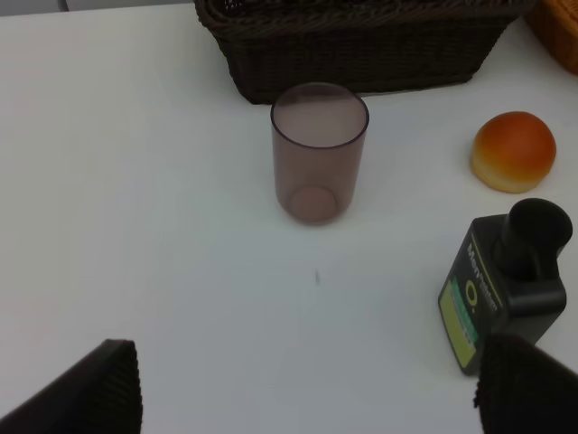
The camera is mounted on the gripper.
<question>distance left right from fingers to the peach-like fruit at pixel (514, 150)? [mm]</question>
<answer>170 millimetres to the right</answer>
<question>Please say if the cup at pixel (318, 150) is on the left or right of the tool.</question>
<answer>right</answer>
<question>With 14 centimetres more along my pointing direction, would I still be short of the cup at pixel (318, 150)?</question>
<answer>yes</answer>
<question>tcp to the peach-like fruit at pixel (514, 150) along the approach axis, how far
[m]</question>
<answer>0.313 metres</answer>
